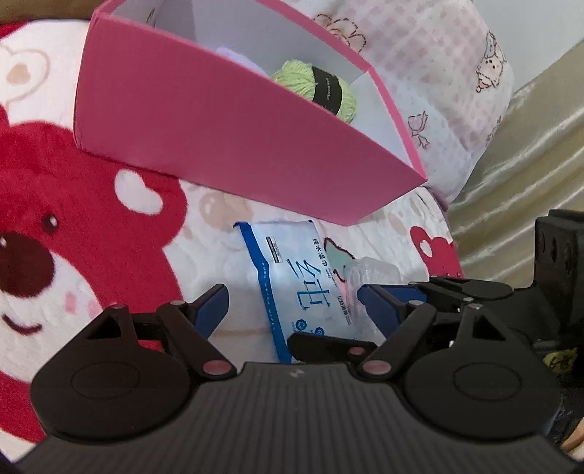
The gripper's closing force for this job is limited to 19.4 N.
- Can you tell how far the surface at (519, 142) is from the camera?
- ~66.9 cm
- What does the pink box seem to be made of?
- It seems to be made of cardboard.
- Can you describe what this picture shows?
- A black gripper reaches toward a small white and blue packet on a bed with patterned bedding, next to an open pink box holding a few soft items.
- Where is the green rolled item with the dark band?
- In the pink box
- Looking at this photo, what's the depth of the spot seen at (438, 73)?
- ~36.5 cm
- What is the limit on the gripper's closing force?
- 19.4 N
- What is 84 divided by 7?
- 84 divided by 7 is 12.
